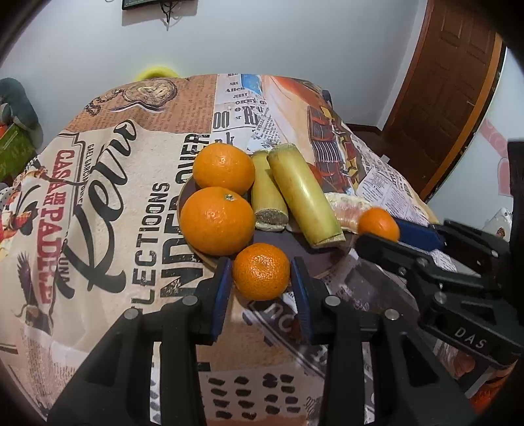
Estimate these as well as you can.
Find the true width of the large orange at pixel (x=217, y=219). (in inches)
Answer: About 2.4 in.
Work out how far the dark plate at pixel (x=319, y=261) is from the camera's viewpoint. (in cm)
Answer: 17.8 cm from the camera.
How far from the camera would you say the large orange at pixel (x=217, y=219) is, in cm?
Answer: Approximately 14.7 cm.
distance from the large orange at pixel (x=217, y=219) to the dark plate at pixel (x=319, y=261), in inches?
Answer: It comes to 4.0 in.
